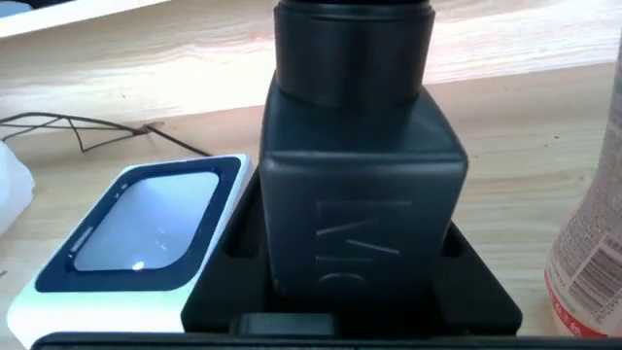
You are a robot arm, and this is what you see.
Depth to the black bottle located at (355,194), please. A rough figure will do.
2 in.
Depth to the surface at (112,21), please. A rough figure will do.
18 in.
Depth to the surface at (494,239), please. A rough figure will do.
8 in.
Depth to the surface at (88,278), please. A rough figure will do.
6 in.
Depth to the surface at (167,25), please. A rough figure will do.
17 in.
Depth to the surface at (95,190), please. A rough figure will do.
14 in.
